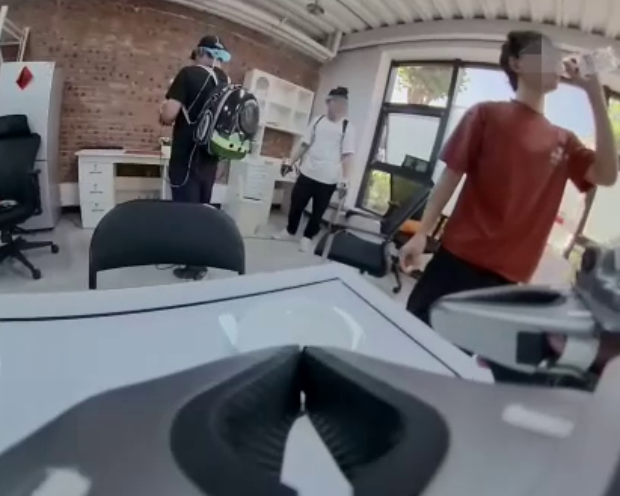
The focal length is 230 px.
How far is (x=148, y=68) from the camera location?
170.3cm

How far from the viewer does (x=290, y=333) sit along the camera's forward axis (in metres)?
0.253

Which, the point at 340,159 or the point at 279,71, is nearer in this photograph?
the point at 340,159

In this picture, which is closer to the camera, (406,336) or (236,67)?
(406,336)

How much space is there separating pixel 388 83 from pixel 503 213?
9.973ft

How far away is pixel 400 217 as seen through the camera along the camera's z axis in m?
1.338

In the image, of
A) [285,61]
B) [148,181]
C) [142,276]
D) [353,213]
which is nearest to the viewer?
[142,276]

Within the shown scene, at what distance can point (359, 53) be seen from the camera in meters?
2.558

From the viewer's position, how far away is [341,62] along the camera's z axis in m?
2.774

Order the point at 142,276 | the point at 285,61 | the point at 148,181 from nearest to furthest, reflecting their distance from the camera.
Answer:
the point at 142,276 → the point at 148,181 → the point at 285,61

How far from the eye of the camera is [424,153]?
8.457 feet

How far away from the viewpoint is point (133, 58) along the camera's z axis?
1541mm

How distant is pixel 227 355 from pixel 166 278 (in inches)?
63.23

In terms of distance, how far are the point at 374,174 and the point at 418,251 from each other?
267.7 cm

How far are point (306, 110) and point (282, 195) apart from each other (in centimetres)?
135.1

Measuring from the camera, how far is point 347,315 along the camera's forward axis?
299 millimetres

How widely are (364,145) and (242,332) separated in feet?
10.295

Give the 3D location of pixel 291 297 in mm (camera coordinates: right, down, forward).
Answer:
(-25, 72, 322)

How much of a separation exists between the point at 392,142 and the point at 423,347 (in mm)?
3176

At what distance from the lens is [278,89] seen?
2556 millimetres

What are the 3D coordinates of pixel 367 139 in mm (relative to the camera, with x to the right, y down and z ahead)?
(792, -1467, 2858)

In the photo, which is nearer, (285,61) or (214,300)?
(214,300)

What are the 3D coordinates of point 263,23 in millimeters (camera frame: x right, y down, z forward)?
(-523, -2669, 1958)
